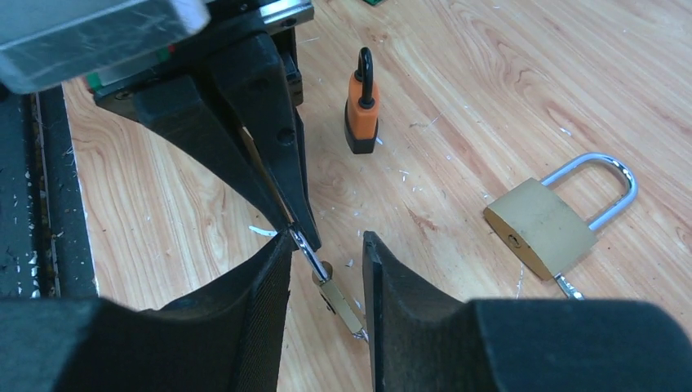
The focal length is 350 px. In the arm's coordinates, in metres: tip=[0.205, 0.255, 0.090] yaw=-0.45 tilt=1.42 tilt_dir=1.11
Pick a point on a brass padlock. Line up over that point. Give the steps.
Brass padlock: at (537, 224)
Where the gripper would land: (327, 289)
Error right in the picture ≈ 0.130 m
Error up in the picture ≈ 0.038 m
Picture right, in the arm's axes = (cos(yaw), sin(yaw)) = (cos(-0.45), sin(-0.45)) = (0.900, -0.435)
Picture up, in the arm's axes = (-sin(yaw), cos(yaw)) = (0.435, 0.900)
Move = error right · picture right + error up · picture up = 0.130 · (0.900, -0.435) + 0.038 · (0.435, 0.900) = (0.134, -0.022) m
New position = tip + move = (0.205, 0.255) + (0.134, -0.022) = (0.339, 0.233) m
Distance to move = √(0.134² + (-0.022)²) = 0.136 m
Lined up before moving (within 0.02 m)? 0.136 ≥ 0.02, so no
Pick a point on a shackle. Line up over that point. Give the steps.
Shackle: at (601, 158)
Where the gripper would land: (327, 289)
Error right in the picture ≈ 0.200 m
Error up in the picture ≈ 0.097 m
Picture right, in the arm's axes = (cos(yaw), sin(yaw)) = (cos(-0.45), sin(-0.45)) = (0.900, -0.435)
Picture up, in the arm's axes = (-sin(yaw), cos(yaw)) = (0.435, 0.900)
Move = error right · picture right + error up · picture up = 0.200 · (0.900, -0.435) + 0.097 · (0.435, 0.900) = (0.222, 0.000) m
New position = tip + move = (0.205, 0.255) + (0.222, 0.000) = (0.427, 0.255) m
Distance to move = √(0.222² + 0.000²) = 0.222 m
Lined up before moving (within 0.02 m)? 0.222 ≥ 0.02, so no
